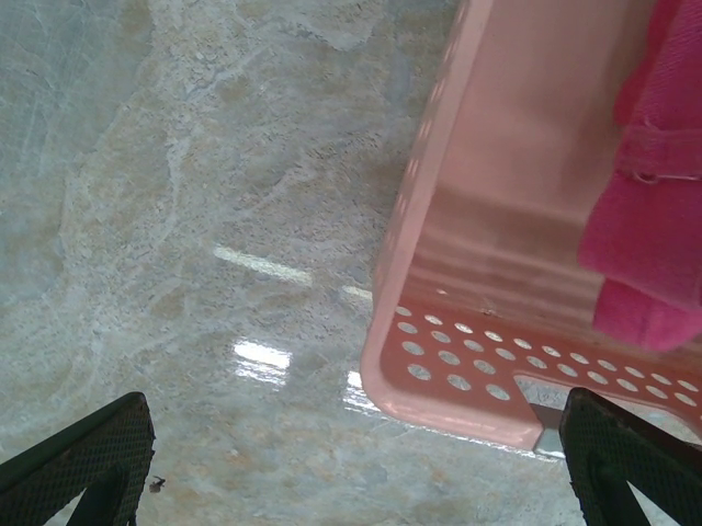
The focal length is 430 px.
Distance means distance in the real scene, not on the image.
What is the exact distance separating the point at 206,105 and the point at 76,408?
17.7 cm

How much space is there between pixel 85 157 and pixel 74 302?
73 millimetres

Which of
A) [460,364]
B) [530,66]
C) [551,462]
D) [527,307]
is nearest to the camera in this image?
[460,364]

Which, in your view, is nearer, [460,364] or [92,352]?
[460,364]

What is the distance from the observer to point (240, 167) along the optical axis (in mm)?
196

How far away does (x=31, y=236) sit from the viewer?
0.203 m

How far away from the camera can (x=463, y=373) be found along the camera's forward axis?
159 millimetres

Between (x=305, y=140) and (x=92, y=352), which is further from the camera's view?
(x=92, y=352)

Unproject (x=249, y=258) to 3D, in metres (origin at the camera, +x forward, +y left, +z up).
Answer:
(0.208, 0.049, 0.004)

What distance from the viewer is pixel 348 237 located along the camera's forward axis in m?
0.206

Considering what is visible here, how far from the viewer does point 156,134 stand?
0.625 ft

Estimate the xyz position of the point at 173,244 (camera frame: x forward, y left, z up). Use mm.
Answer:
(206, 84, 11)

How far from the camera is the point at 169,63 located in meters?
0.182

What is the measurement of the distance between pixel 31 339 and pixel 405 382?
199mm

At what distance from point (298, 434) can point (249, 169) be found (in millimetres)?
146

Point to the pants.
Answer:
(653, 218)

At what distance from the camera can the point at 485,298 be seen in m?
0.217

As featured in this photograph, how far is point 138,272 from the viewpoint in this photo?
210mm
